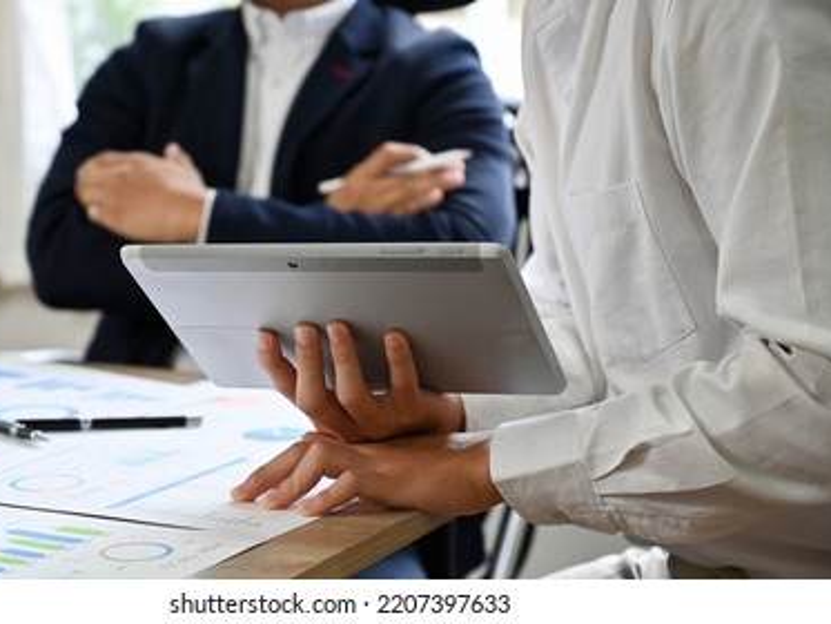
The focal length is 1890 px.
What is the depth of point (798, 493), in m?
1.196
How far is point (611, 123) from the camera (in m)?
1.333
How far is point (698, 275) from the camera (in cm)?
131.0
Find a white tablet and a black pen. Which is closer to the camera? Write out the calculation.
White tablet: at (362, 293), depth ~ 119.9 cm
Black pen: at (112, 422), depth ~ 143.1 cm
Comparison: 119.9 < 143.1
Closer to the camera: white tablet
